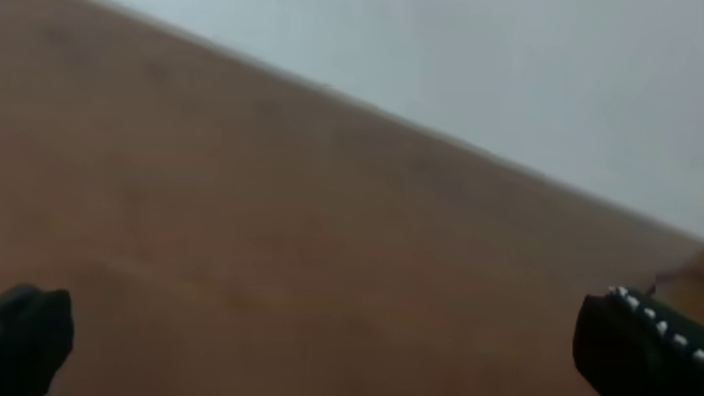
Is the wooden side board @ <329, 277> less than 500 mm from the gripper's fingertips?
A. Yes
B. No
A.
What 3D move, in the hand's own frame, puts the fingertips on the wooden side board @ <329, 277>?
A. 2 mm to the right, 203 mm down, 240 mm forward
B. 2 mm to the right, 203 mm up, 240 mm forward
A.
